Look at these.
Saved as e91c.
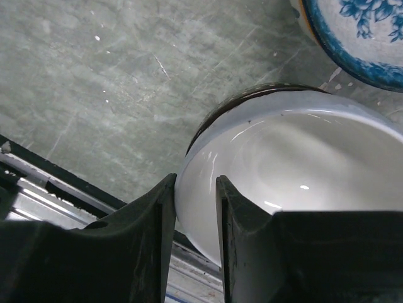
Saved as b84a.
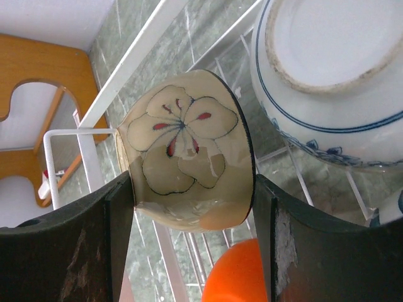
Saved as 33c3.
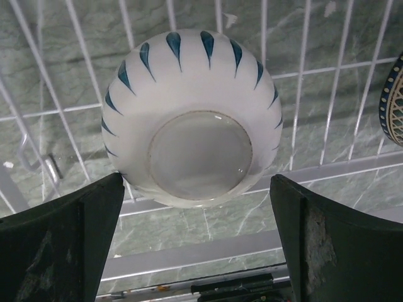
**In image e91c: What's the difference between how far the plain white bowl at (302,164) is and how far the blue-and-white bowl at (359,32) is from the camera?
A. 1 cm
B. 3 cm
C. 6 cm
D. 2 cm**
B. 3 cm

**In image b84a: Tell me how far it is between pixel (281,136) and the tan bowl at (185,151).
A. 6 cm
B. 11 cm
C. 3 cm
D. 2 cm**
B. 11 cm

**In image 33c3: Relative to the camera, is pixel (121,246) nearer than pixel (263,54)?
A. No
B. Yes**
A. No

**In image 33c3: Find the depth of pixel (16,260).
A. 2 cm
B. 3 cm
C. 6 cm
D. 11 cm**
C. 6 cm

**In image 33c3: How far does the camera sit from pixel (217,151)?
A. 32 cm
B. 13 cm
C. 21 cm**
B. 13 cm

